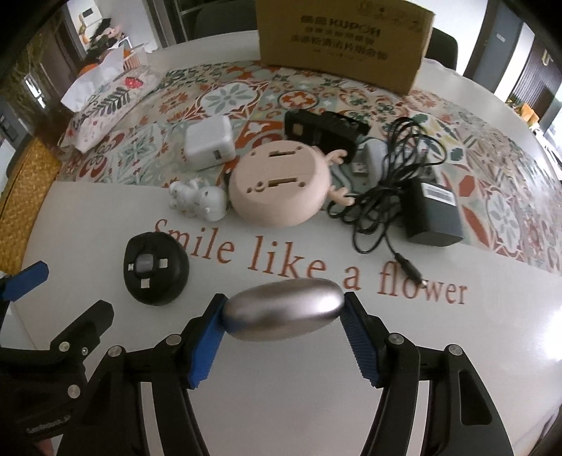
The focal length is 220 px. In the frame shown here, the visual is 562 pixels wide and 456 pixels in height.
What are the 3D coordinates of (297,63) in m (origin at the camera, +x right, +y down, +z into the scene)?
(0.020, -0.266, 0.242)

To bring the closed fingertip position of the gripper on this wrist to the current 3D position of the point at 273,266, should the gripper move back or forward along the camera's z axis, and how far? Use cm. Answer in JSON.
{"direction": "forward", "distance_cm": 2.0}

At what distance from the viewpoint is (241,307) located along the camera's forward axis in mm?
94

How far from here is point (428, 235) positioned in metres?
0.126

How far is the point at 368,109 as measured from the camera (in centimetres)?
21.2

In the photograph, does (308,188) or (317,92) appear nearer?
(308,188)

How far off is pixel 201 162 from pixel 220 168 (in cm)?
1.8

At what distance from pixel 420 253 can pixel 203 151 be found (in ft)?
0.644

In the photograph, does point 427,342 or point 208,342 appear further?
point 427,342

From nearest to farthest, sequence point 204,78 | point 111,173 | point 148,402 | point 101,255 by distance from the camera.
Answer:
point 148,402, point 101,255, point 111,173, point 204,78

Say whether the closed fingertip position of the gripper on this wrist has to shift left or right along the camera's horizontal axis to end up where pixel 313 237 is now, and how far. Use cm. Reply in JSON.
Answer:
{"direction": "right", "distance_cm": 2.0}

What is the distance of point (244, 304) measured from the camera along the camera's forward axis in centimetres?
9.5

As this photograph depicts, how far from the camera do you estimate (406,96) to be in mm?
229

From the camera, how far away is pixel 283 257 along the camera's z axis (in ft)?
0.497

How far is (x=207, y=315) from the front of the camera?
0.093 m

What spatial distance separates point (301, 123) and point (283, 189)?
0.277ft

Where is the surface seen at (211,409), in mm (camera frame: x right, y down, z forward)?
(-51, 120, 113)

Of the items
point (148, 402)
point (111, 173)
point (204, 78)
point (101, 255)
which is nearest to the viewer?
point (148, 402)

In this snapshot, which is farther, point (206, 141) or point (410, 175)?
point (206, 141)

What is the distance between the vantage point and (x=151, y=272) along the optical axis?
0.124 meters

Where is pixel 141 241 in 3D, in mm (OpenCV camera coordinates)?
(-103, 0, 133)

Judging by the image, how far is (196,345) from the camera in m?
0.072

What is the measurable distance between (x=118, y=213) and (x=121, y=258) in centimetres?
5.4

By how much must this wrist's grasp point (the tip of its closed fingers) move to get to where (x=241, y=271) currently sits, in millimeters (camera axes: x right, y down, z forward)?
(-31, -16, 20)

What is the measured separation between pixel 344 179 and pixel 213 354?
0.525 feet

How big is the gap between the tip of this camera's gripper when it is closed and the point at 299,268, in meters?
0.028

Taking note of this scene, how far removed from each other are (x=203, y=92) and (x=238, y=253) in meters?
0.252
